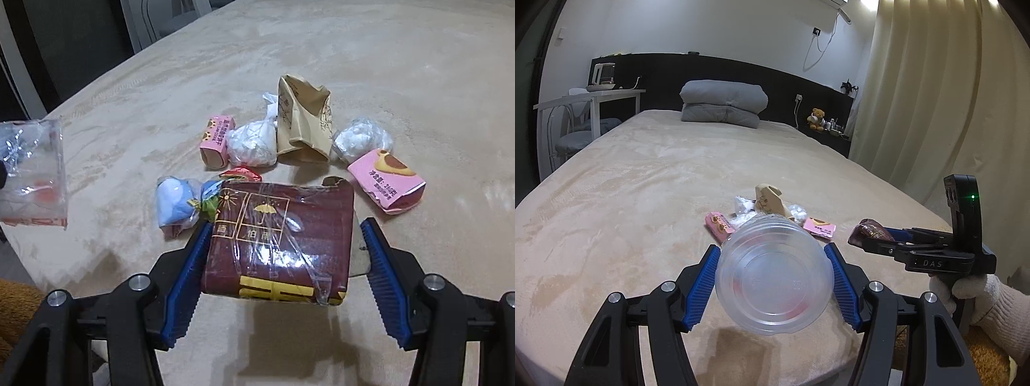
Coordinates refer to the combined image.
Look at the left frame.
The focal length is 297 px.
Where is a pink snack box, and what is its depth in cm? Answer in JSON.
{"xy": [386, 185], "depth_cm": 22.4}
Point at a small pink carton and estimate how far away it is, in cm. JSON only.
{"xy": [218, 141], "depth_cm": 31.0}
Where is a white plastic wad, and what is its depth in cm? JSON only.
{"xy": [251, 145], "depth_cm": 28.6}
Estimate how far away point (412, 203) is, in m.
0.222
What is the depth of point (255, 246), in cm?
9.7
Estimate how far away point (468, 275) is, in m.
0.169
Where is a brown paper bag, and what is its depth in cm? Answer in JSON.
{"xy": [304, 127], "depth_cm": 26.2}
